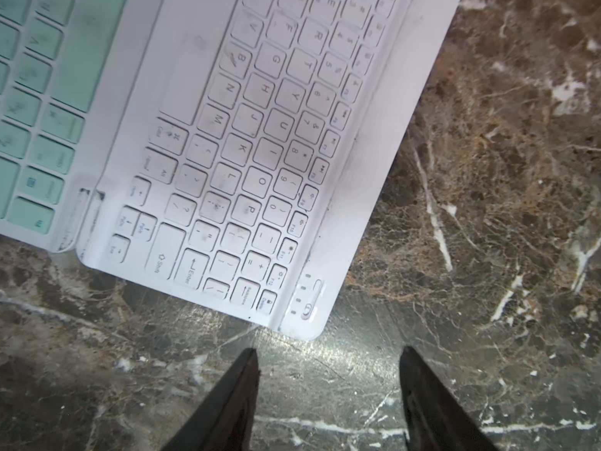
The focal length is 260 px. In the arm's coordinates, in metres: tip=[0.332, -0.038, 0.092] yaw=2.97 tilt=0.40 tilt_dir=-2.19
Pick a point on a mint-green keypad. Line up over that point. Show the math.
Mint-green keypad: at (21, 103)
Where the gripper would land: (306, 285)
Gap right in the image ≈ -0.146 m
Gap up in the image ≈ 0.100 m
Image right, in the arm's axes = (cos(yaw), sin(yaw)) = (cos(2.97), sin(2.97)) = (-0.985, 0.171)
Image up, in the arm's axes = (-sin(yaw), cos(yaw)) = (-0.171, -0.985)
Move = gap right × image right + gap up × image up = -0.146 × (-0.985, 0.171) + 0.100 × (-0.171, -0.985) = (0.127, -0.123) m
Target = tip + move = (0.332, -0.038) + (0.127, -0.123) = (0.459, -0.161) m
Length of the move = √(0.127² + (-0.123)²) = 0.177 m
Lined up before moving (within 0.02 m)? 0.177 ≥ 0.02, so no
